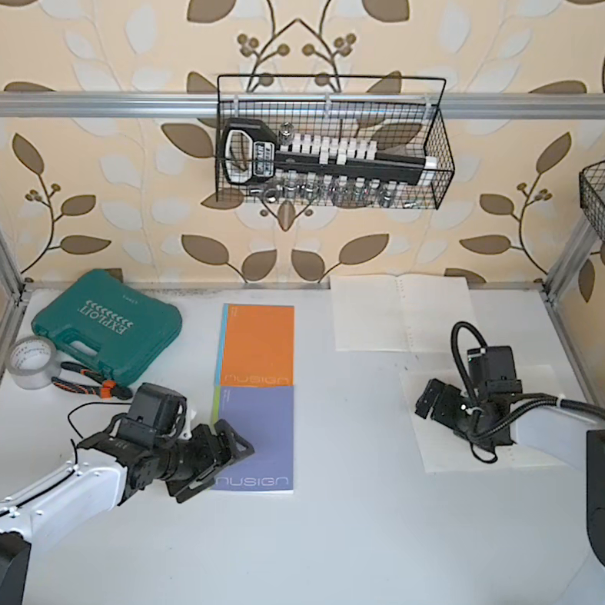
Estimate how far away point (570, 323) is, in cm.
122.6
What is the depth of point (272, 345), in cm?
112.4
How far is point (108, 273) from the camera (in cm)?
120.3
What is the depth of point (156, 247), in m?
1.196
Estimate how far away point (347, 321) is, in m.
1.175
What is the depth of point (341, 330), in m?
1.156
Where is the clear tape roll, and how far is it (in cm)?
(34, 361), 110.3 cm
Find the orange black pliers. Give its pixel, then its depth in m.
(104, 389), 1.051 m
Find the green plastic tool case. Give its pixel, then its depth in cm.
(98, 322), 110.6 cm
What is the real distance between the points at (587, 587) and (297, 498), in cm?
44.3
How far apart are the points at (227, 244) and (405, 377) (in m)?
0.450
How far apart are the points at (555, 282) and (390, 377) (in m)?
0.466
